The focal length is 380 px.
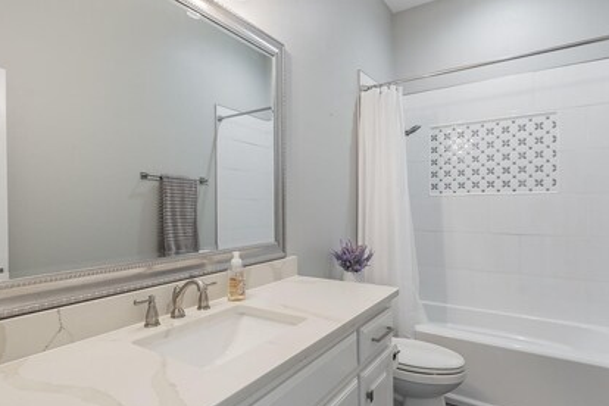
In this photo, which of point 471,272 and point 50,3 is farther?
point 471,272

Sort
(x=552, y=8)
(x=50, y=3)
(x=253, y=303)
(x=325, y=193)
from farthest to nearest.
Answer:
(x=552, y=8) > (x=325, y=193) > (x=253, y=303) > (x=50, y=3)

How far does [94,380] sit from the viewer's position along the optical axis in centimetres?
71

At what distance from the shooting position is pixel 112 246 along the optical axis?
1.07 metres

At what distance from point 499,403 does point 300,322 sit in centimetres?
172

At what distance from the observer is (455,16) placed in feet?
9.98

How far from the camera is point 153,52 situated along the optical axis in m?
1.22

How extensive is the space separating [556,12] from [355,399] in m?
2.85

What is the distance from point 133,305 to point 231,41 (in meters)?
1.07

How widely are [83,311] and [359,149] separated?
197 centimetres

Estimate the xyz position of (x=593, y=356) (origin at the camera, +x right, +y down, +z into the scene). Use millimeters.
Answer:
(1502, 811, 2163)

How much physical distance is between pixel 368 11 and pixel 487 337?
7.51 ft

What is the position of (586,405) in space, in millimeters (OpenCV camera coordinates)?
(1396, 1017, 2056)

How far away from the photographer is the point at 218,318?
121cm

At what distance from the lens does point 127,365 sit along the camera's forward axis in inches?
30.8

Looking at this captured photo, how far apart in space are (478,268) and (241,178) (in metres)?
2.11

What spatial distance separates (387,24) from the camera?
3175mm

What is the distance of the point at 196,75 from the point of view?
1.38 meters

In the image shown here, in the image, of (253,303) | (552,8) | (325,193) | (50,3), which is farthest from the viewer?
(552,8)

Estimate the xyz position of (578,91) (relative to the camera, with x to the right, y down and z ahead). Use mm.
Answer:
(1749, -716, 2671)

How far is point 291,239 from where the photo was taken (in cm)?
185

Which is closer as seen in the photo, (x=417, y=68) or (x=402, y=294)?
(x=402, y=294)

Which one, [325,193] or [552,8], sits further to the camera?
[552,8]
